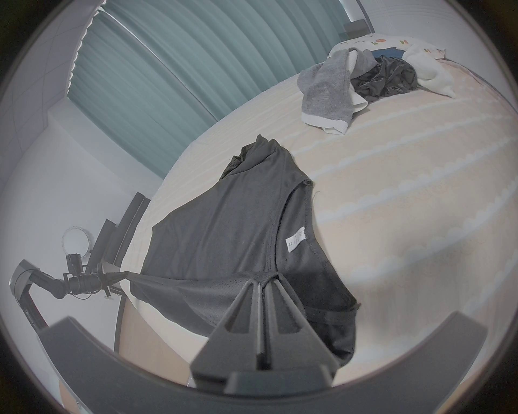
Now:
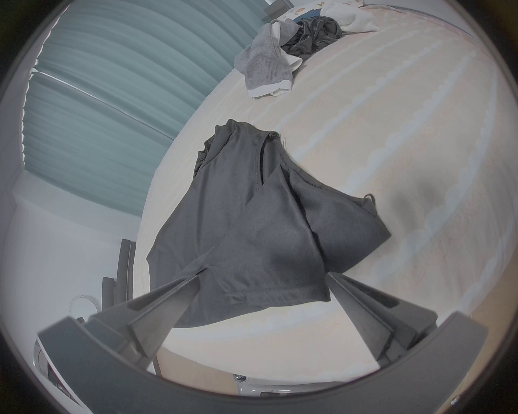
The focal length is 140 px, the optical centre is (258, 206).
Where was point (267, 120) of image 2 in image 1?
[308, 159]
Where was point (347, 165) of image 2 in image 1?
[358, 256]
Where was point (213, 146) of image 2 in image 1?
[248, 158]
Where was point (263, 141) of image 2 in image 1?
[296, 186]
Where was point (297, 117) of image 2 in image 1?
[338, 173]
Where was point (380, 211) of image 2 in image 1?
[361, 313]
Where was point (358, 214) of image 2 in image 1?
[341, 309]
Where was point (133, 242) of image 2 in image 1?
[147, 200]
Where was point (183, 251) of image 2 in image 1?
[187, 245]
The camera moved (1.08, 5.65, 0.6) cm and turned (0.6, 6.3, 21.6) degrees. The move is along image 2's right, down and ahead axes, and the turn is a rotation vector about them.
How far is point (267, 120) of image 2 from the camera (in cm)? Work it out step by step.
Same point in image 1: (308, 159)
Lens distortion: too large to triangulate
Depth ≈ 24.0 cm
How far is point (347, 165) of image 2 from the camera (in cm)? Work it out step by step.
Same point in image 1: (358, 256)
Lens distortion: too large to triangulate
Depth ≈ 12.8 cm
